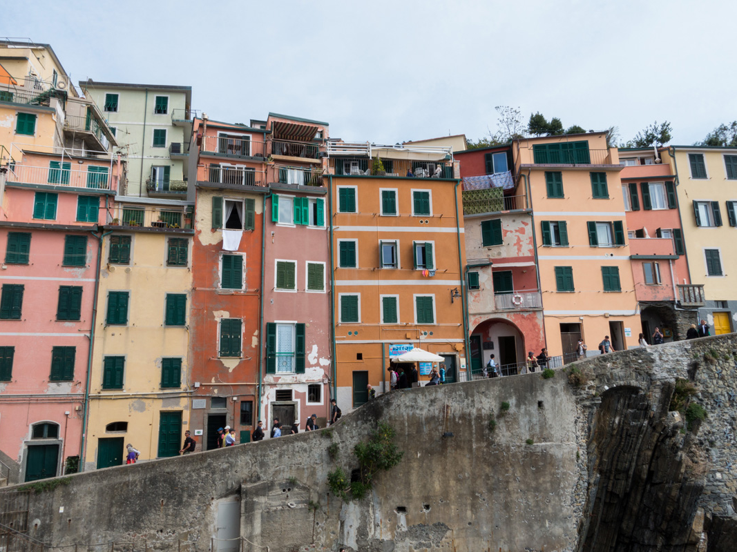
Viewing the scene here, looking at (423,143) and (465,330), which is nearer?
(465,330)

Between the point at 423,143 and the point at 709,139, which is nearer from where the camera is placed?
the point at 423,143

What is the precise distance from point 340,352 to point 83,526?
12.9m

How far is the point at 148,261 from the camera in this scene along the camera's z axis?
2453cm

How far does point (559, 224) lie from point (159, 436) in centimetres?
2373

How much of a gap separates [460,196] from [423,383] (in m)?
10.7

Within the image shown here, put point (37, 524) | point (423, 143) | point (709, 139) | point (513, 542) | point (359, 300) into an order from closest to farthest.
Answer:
1. point (37, 524)
2. point (513, 542)
3. point (359, 300)
4. point (423, 143)
5. point (709, 139)

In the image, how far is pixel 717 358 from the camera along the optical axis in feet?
84.0

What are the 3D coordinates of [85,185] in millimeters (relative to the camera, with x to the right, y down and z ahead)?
(-14150, -4504, 25945)

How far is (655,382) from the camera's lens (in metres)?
23.6

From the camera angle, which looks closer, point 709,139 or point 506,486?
point 506,486

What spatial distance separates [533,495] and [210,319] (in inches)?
633

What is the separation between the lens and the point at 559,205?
101ft

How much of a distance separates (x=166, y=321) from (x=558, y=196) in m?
22.6

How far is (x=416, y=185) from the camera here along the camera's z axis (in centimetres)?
2914

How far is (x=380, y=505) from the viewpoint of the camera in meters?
20.3

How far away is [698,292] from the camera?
30.9 meters

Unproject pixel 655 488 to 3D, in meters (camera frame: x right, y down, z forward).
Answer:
(12.66, 9.38, 23.50)

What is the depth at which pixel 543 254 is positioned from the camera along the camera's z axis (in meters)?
29.9

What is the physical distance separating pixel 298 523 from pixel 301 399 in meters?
6.58

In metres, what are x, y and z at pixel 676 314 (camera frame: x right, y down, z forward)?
(17.57, 2.19, 30.39)

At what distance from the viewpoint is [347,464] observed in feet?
67.0

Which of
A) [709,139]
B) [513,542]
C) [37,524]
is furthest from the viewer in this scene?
[709,139]
